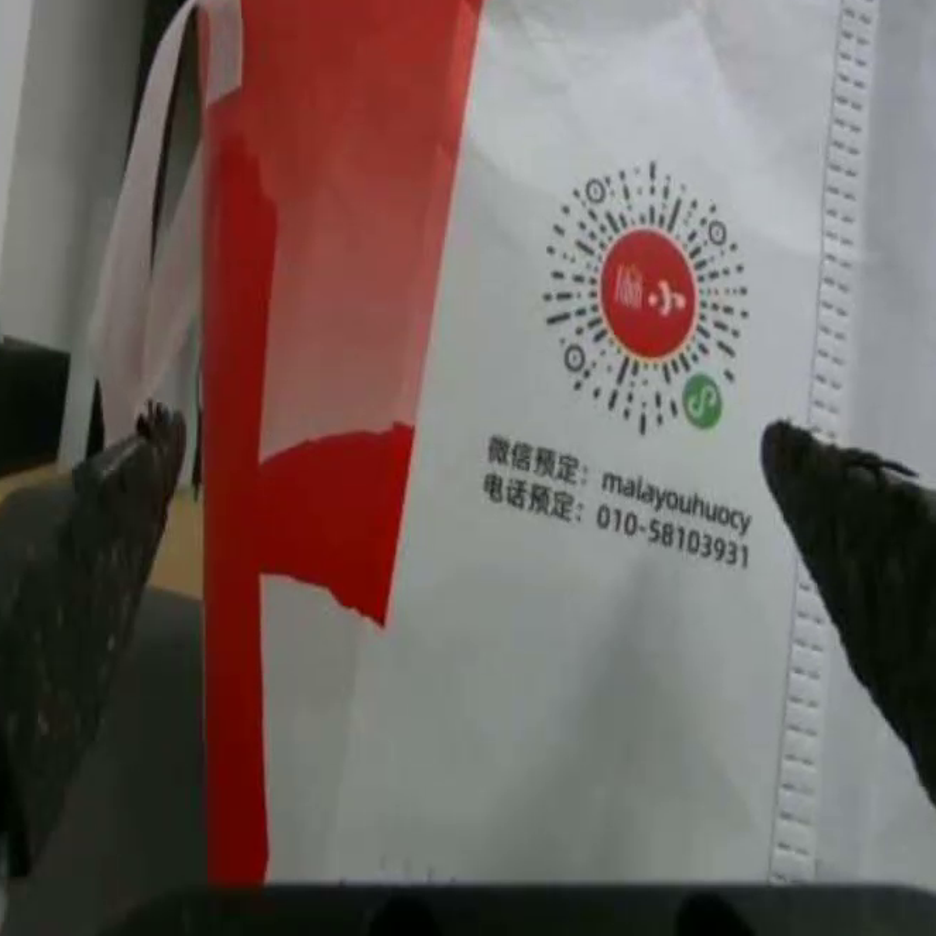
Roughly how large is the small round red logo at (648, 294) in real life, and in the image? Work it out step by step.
Real span ≈ 2.2 cm
Opposite edges: (600, 294), (696, 294)
Apparent span = 696 - 600 = 96 px
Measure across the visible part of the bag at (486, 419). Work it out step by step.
Real span ≈ 16.1 cm
Opposite edges: (205, 426), (848, 412)
Apparent span = sqrt((848 - 205)^2 + (426 - 412)^2) = 643 px
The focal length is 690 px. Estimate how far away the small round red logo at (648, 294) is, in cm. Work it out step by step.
Distance = focal length * real span / apparent span = 690 * 2.2 / 96 = 15.8 cm
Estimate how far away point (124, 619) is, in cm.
10.1
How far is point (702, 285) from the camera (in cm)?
15.3
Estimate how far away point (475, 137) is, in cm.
15.3
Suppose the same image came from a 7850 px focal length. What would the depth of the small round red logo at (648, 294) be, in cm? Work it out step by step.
Distance = focal length * real span / apparent span = 7850 * 2.2 / 96 = 179.9 cm
